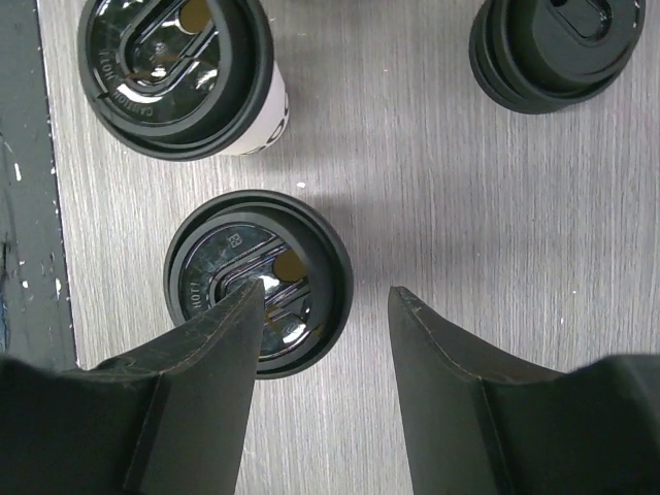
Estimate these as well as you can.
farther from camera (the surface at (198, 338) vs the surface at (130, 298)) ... The surface at (130, 298).
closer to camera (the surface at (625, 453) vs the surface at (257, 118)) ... The surface at (625, 453).
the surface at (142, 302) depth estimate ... 31.3 cm.
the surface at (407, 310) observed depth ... 11.4 cm.
